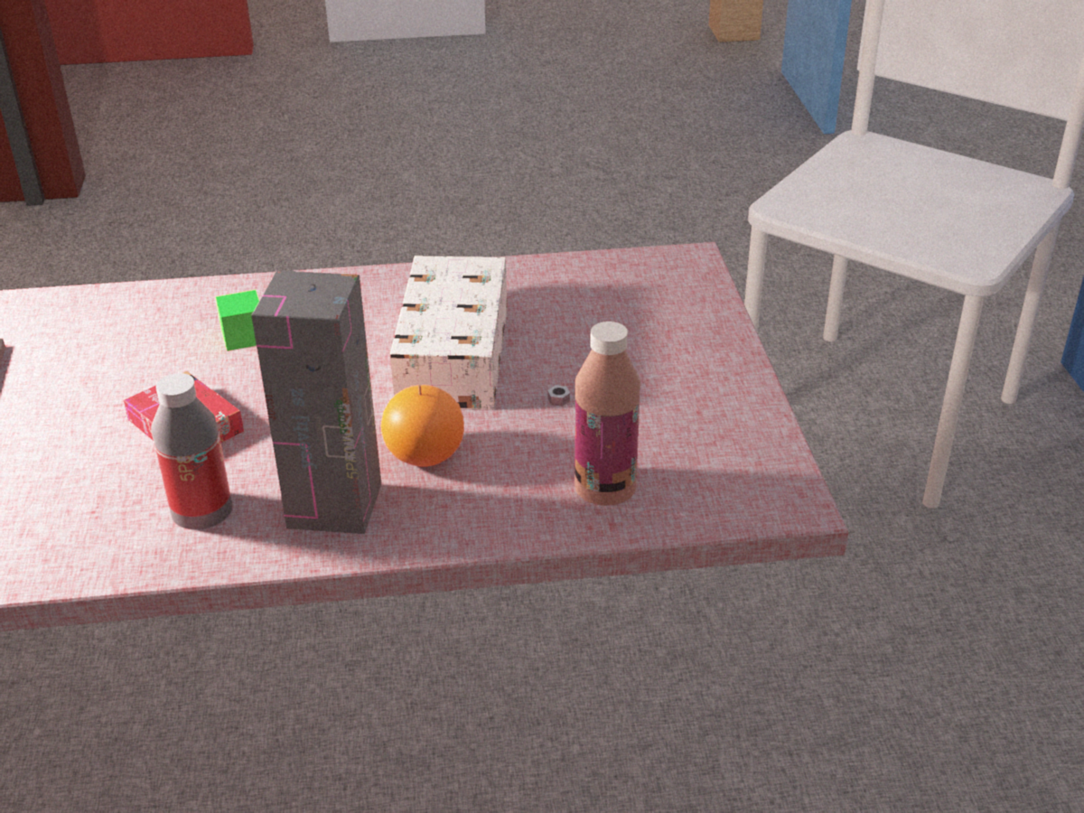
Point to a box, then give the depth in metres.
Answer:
(319, 399), 1.049 metres

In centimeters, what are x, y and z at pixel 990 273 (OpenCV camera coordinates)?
(69.9, -20.8, 206.7)

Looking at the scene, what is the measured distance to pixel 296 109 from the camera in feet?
12.223

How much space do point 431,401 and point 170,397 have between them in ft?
0.742

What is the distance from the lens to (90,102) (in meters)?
3.782

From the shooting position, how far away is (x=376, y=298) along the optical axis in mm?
1440

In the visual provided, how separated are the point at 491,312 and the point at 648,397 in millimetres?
174

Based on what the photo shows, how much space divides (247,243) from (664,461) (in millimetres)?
2110

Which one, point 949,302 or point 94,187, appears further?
point 94,187

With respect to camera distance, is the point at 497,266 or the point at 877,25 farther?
the point at 877,25

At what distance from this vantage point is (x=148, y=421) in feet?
4.015

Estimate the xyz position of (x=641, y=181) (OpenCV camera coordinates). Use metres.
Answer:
(0.252, -0.569, 3.347)

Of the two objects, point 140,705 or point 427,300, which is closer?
point 427,300

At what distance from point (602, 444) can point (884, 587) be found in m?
1.190

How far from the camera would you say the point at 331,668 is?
2.033 m

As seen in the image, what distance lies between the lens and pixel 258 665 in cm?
203.9

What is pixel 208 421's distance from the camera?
43.11 inches

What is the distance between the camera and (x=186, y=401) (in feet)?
3.530
